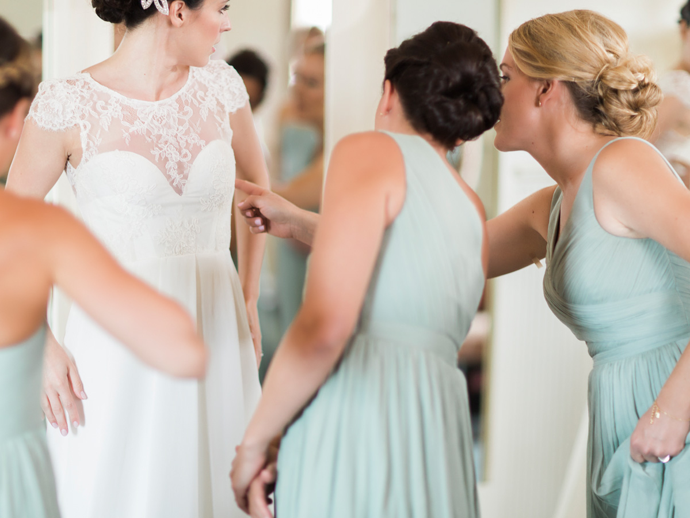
Check whether the width of the cap sleeve of lace seen at (55, 105) is under 0.045 m. Format: JSON -> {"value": false}
ok so the cap sleeve of lace seen at (55, 105) and the pleated bodice of dress seen at (428, 260), which one is further away from the camera in this shot
Format: JSON -> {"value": "cap sleeve of lace"}
